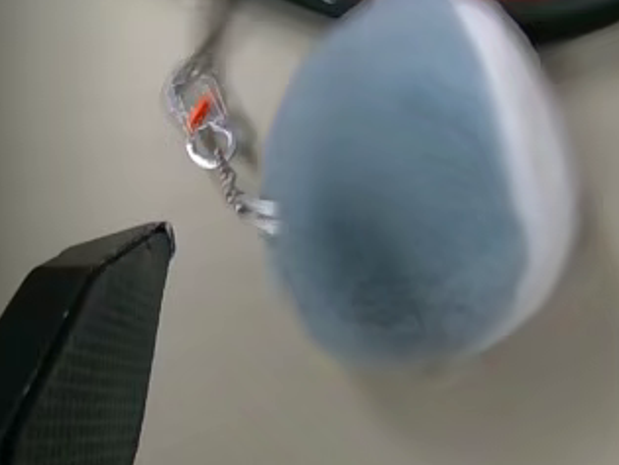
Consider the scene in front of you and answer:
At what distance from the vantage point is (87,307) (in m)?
0.08

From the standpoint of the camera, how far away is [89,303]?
7.7 centimetres

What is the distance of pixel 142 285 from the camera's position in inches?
3.78

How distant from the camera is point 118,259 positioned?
0.286 ft

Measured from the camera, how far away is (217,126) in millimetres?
214

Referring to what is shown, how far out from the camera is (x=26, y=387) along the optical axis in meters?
0.07
